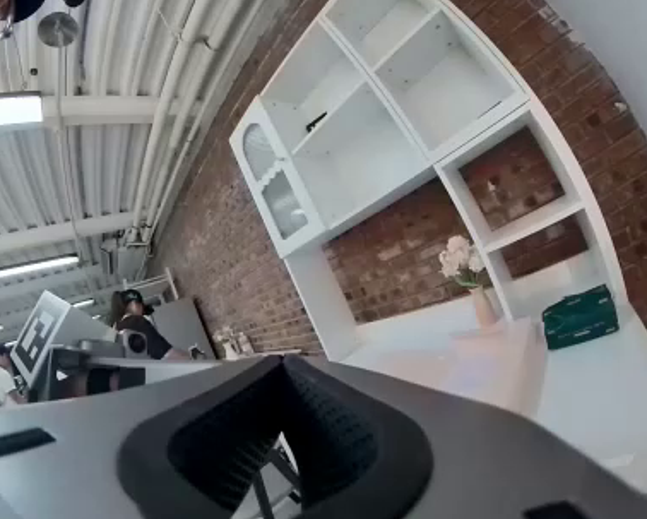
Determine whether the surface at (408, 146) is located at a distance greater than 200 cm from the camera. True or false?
false
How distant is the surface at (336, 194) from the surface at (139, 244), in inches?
130.7 in
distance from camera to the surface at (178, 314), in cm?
252.8 cm
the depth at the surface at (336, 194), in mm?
1019 mm
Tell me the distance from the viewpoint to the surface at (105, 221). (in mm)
2672 mm
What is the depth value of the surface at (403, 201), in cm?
103.0 cm
